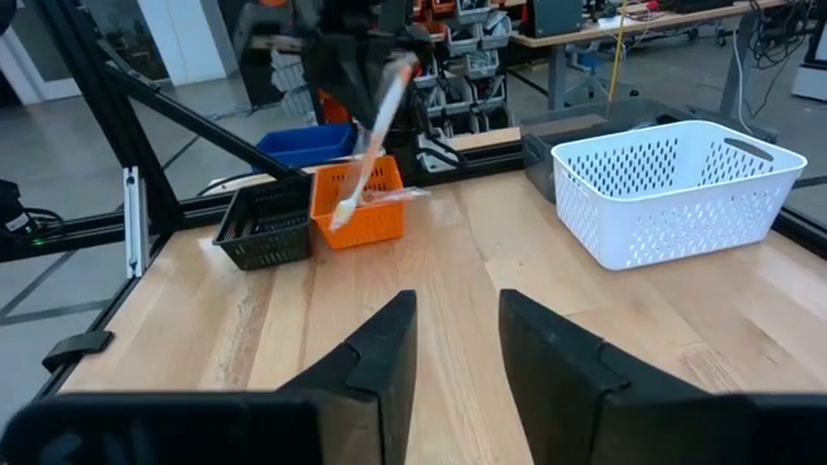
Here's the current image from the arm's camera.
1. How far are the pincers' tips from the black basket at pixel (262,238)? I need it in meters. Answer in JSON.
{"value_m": 0.406}
